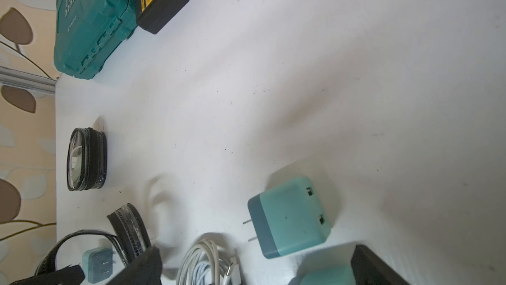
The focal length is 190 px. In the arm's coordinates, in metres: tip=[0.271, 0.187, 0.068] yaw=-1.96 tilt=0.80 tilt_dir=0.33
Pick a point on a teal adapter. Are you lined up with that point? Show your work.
Teal adapter: at (291, 222)
Spot straight below the gripper: (284, 237)
Error right in the image ≈ 0.005 m
Error up in the image ≈ 0.010 m
Image right, in the arm's axes = (cos(yaw), sin(yaw)) = (cos(-1.96), sin(-1.96)) = (-0.379, -0.925)
Image up, in the arm's axes = (-sin(yaw), cos(yaw)) = (0.925, -0.379)
Move = error right × image right + error up × image up = 0.005 × (-0.379, -0.925) + 0.010 × (0.925, -0.379) = (0.007, -0.008) m
Goal = tip + move = (0.271, 0.187) + (0.007, -0.008) = (0.278, 0.179) m
Length of the move = √(0.007² + (-0.008)²) = 0.011 m
Lined up (within 0.02 m)? 0.011 < 0.02, so yes
